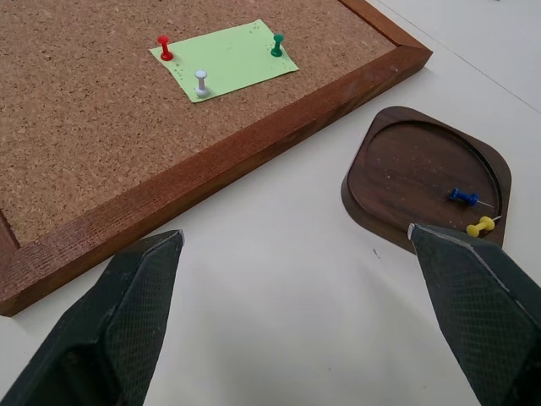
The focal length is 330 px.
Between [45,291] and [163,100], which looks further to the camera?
[163,100]

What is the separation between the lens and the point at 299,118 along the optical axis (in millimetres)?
188

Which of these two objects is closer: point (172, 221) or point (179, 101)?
point (172, 221)

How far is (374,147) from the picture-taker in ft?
0.625

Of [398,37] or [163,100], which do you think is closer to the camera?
[163,100]

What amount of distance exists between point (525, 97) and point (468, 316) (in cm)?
25.4

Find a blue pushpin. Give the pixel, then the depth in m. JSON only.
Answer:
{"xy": [461, 196], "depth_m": 0.175}

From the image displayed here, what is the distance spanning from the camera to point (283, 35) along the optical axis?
0.228 meters

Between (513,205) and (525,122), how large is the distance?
0.080 meters

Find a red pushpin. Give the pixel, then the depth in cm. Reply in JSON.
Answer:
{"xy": [163, 41], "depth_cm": 19.4}

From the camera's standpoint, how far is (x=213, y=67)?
0.205 m

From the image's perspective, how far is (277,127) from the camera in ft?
0.601

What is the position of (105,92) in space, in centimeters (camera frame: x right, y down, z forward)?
(-9.0, -6.2, 18.6)

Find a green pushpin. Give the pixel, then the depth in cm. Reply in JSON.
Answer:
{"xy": [276, 44], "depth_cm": 21.1}

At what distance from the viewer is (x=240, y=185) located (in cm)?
17.6

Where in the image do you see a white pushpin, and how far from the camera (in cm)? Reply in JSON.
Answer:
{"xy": [201, 82], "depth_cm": 18.6}

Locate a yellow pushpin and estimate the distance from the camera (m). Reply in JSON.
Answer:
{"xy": [481, 226], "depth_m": 0.166}

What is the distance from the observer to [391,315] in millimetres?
154

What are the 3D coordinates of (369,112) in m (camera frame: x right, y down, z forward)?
(0.069, -0.058, 0.215)

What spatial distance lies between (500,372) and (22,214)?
179 mm

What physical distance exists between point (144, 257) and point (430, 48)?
0.279 metres

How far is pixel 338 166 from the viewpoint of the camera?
0.627ft
